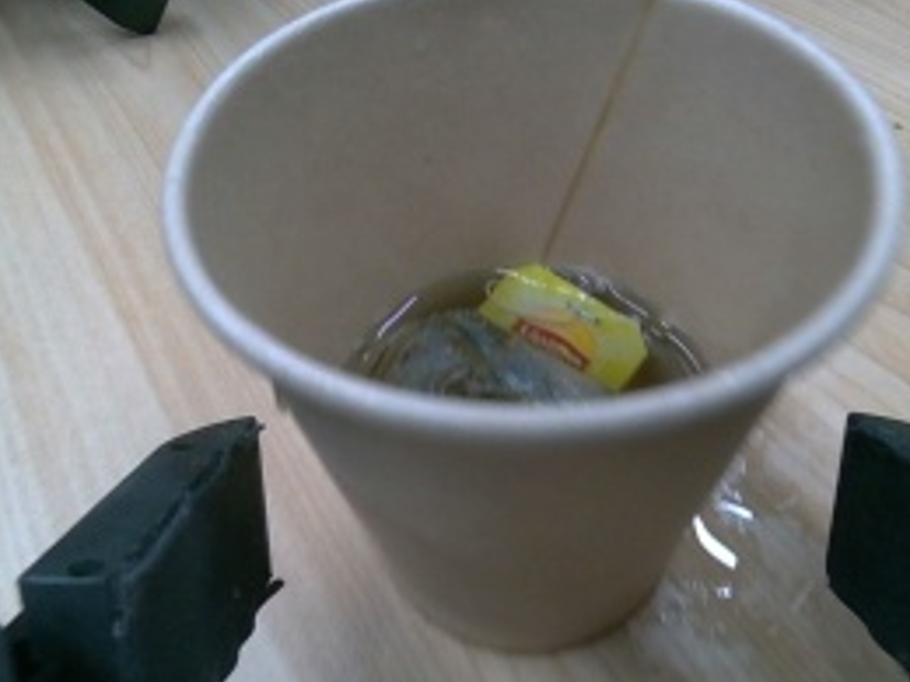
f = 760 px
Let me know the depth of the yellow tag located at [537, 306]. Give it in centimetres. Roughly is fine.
12

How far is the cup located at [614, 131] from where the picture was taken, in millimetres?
118

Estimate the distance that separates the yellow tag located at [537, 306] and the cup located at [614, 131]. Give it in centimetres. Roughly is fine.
3

